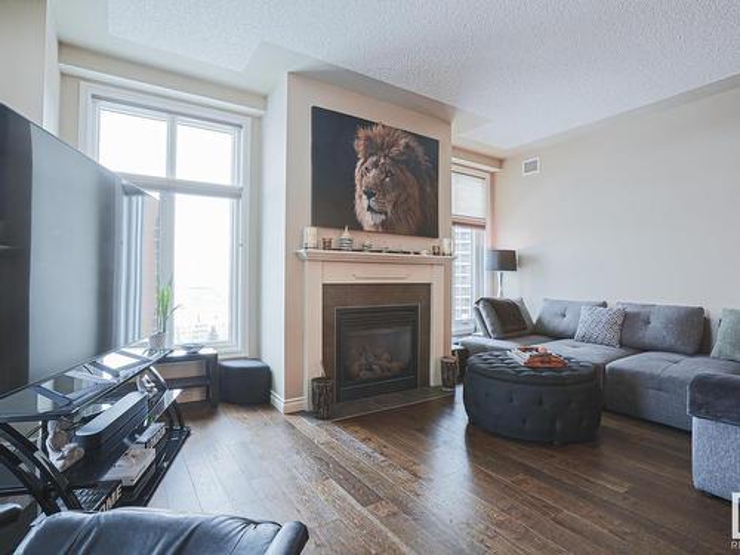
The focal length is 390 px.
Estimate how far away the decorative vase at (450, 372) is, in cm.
402.0
